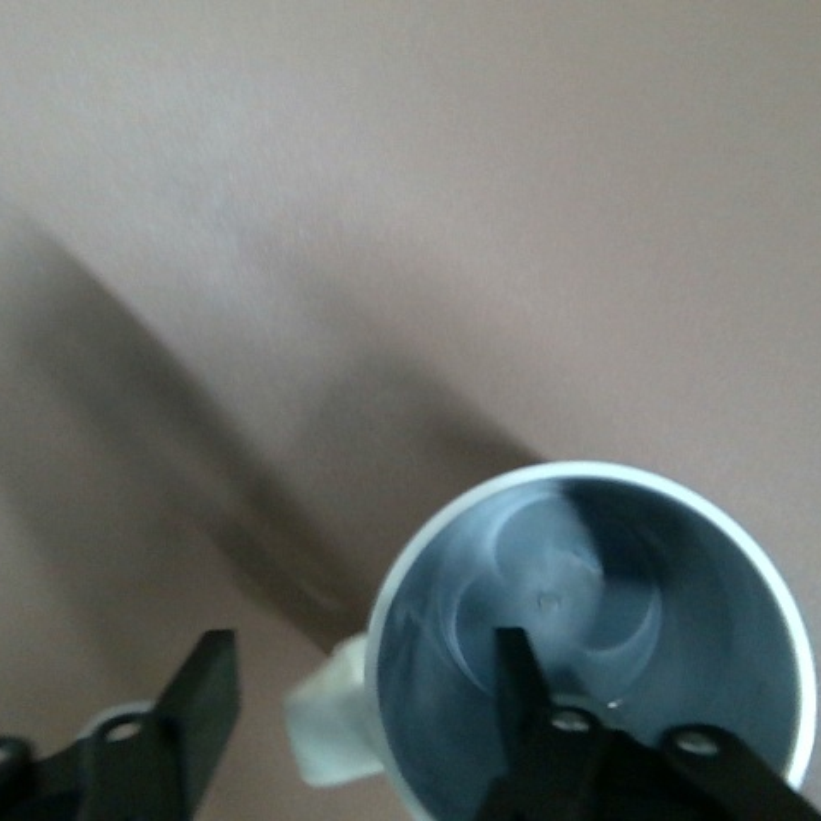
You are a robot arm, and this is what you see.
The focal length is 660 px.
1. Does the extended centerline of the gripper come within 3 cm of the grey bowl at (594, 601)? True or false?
False
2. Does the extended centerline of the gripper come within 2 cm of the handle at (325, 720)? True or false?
False
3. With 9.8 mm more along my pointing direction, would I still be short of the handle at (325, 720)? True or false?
True
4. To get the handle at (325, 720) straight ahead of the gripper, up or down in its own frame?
Down
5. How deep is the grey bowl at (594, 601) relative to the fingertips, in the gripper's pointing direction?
3.3 cm
